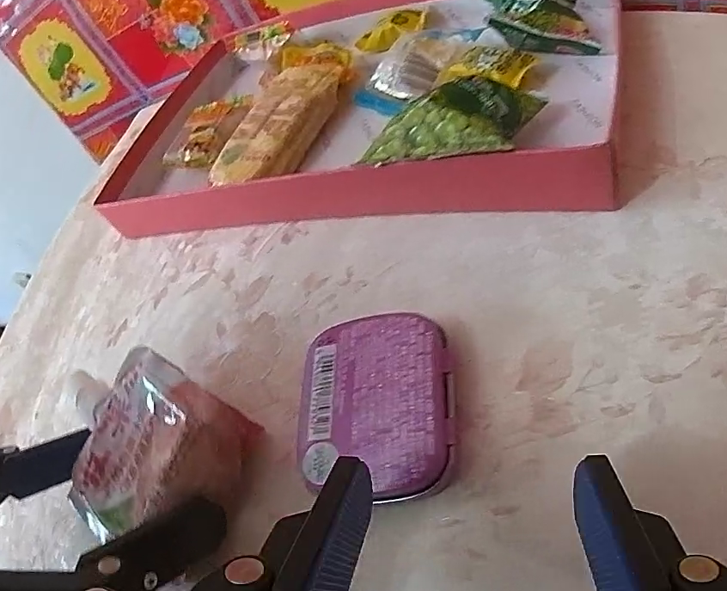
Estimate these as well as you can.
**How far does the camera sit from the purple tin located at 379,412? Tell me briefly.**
The purple tin located at 379,412 appears at a camera distance of 14.8 cm.

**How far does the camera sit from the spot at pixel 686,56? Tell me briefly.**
The spot at pixel 686,56 appears at a camera distance of 20.5 cm.

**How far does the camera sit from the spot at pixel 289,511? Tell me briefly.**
The spot at pixel 289,511 appears at a camera distance of 16.2 cm.

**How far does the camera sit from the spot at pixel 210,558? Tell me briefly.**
The spot at pixel 210,558 appears at a camera distance of 16.2 cm.

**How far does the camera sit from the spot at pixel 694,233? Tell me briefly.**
The spot at pixel 694,233 appears at a camera distance of 15.3 cm.

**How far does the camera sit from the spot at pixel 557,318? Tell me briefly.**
The spot at pixel 557,318 appears at a camera distance of 15.9 cm.

